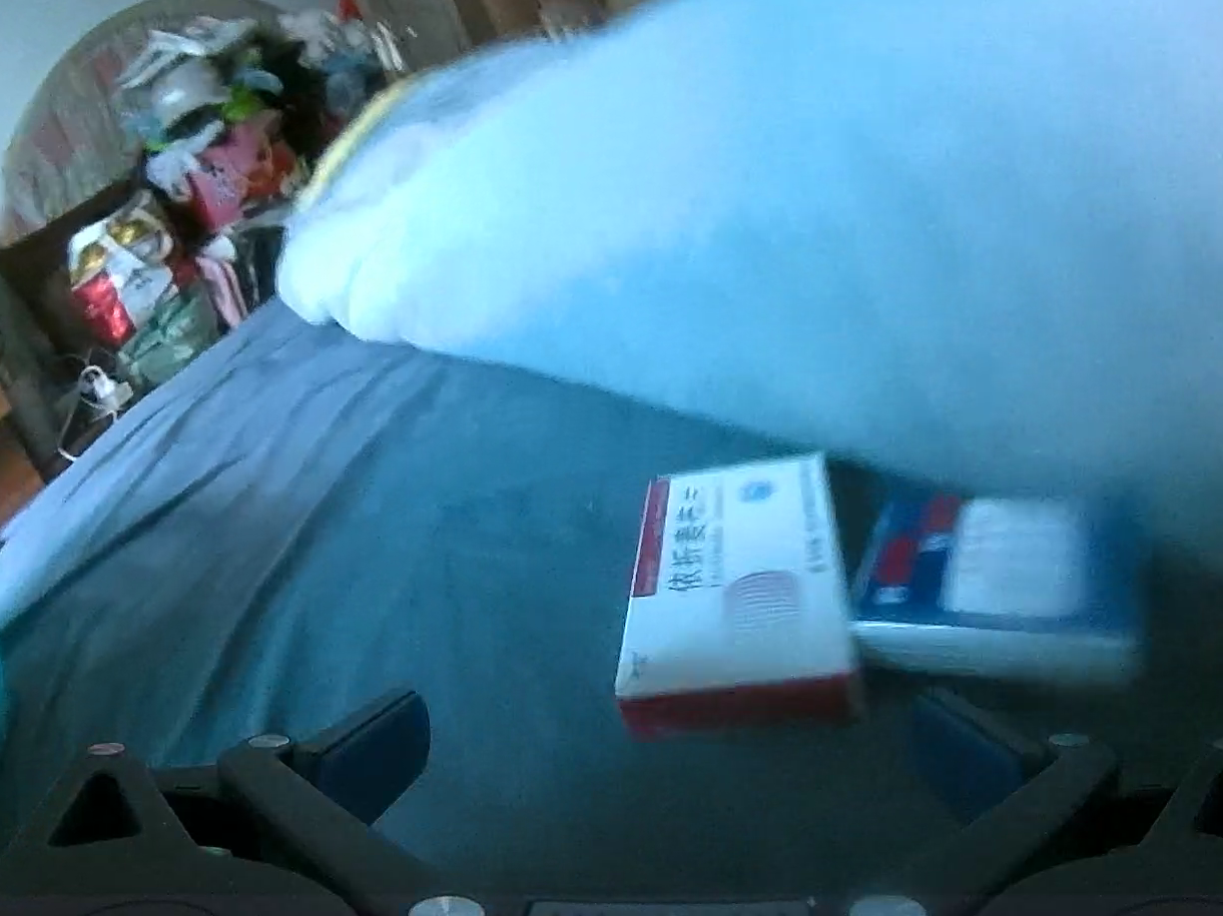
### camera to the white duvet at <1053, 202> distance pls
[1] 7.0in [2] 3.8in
1

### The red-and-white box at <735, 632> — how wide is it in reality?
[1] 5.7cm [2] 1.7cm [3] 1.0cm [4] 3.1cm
1

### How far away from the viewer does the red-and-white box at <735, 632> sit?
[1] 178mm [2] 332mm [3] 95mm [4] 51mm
1

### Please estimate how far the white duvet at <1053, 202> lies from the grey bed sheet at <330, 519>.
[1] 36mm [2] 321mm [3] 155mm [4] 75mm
2

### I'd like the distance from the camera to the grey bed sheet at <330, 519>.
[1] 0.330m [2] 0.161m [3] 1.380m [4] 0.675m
1

